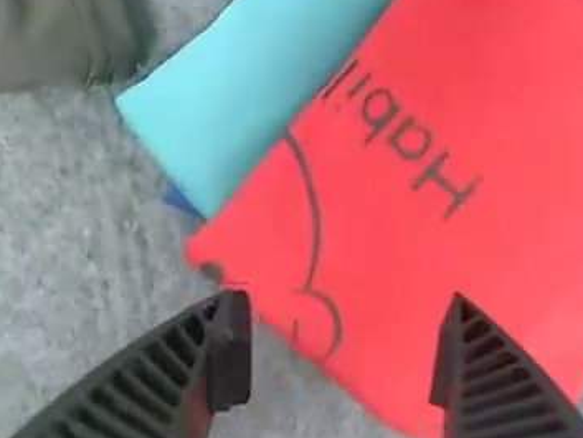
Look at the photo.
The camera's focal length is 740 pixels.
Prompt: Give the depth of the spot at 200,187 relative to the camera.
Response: 254 mm

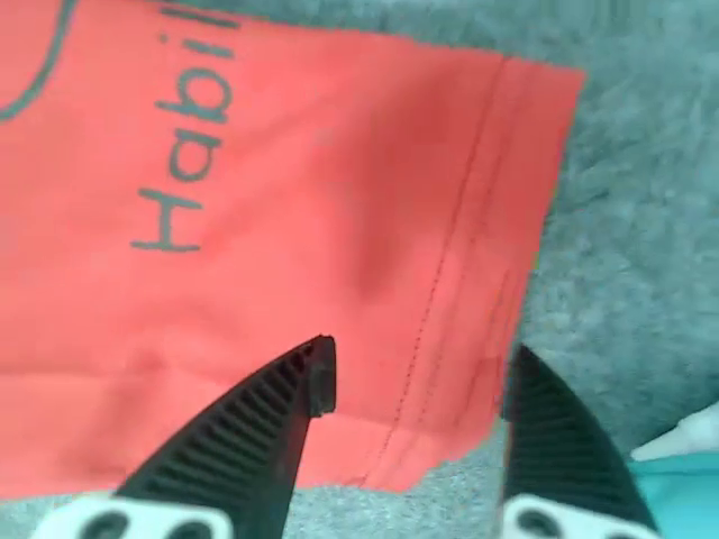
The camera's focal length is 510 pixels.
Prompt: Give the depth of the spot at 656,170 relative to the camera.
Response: 140 mm

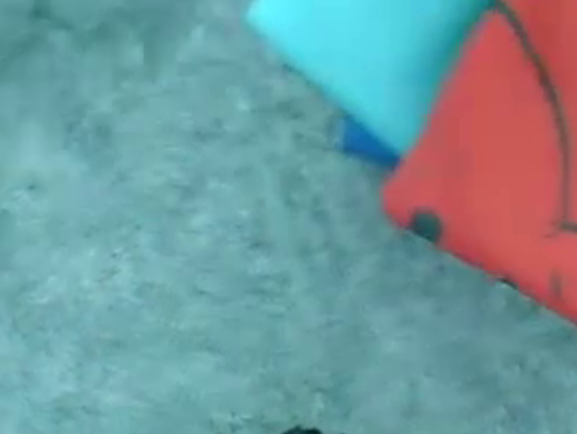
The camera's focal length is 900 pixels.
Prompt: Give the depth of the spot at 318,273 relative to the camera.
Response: 251 mm

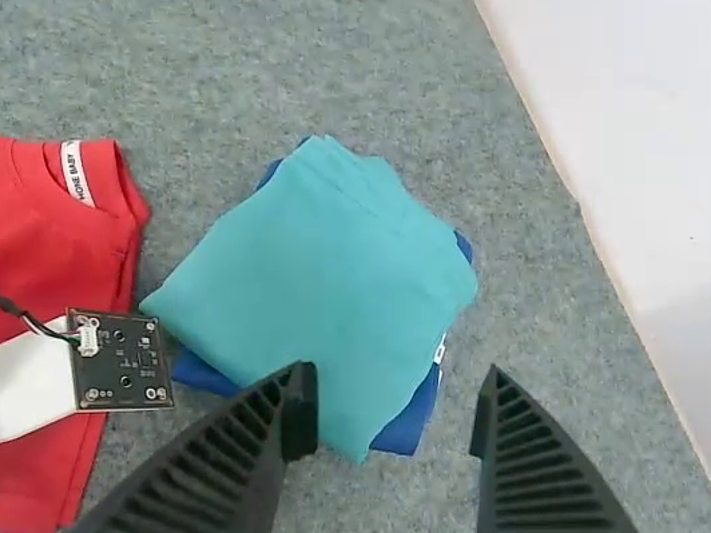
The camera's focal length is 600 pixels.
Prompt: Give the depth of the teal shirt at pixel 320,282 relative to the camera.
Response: 332 mm

